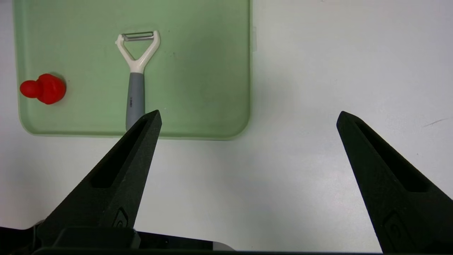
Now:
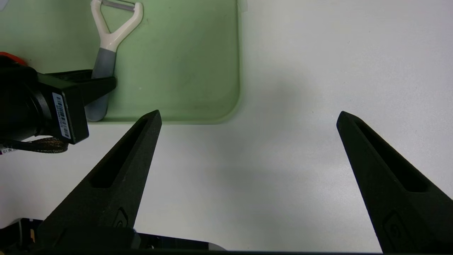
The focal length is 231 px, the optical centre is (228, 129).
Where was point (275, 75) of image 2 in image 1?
[279, 101]
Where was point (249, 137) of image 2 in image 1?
[256, 152]
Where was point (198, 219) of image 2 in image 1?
[209, 222]
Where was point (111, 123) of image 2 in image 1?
hidden
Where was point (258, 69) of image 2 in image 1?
[266, 96]
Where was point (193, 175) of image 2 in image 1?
[206, 184]
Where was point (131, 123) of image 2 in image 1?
hidden
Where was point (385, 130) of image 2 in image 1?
hidden
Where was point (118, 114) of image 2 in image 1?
hidden
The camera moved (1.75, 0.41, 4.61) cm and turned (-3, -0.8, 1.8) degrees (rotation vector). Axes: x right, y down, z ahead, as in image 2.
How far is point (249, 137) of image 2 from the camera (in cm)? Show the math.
Same point in image 1: (256, 152)
Lens distortion: small
With the camera's turn undone = (256, 152) rotated by (3, 0.8, -1.8) degrees = (260, 139)
Disparity in x = 260 - 249 = 11 px
Pixels from centre = 260 - 228 = 32 px
Depth = (focal length * move right - pixels from centre * move ahead) / disparity = (231 * 1.75 - 32 * 4.61) / 11 = (404.25 - 147.52) / 11 = 256.73 / 11 = 23.3 cm
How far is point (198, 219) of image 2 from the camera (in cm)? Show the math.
Same point in image 1: (209, 222)
Lens distortion: small
With the camera's turn undone = (209, 222) rotated by (3, 0.8, -1.8) degrees = (215, 209)
Disparity in x = 215 - 198 = 17 px
Pixels from centre = 215 - 228 = -13 px
Depth = (focal length * move right - pixels from centre * move ahead) / disparity = (231 * 1.75 - (-13) * 4.61) / 17 = (404.25 - (-59.93)) / 17 = 464.18 / 17 = 27.3 cm
